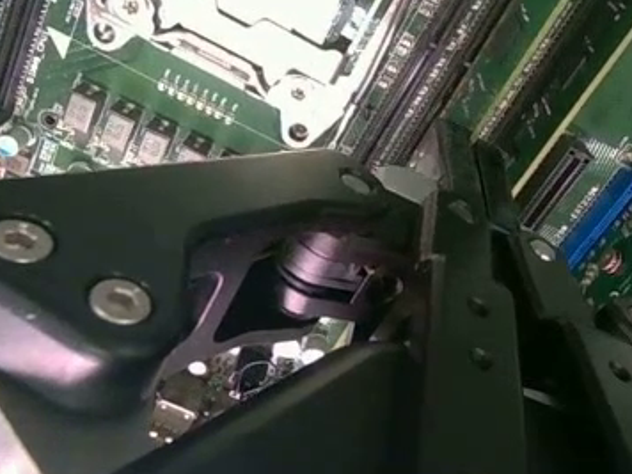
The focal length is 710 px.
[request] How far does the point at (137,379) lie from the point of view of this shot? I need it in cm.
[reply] 7.4
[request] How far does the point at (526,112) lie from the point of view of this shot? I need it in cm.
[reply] 17.3
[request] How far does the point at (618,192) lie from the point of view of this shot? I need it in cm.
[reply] 18.4
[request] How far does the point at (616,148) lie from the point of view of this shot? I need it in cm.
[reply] 18.5
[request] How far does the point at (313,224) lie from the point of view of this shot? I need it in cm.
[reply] 10.9
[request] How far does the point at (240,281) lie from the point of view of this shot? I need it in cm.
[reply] 11.3
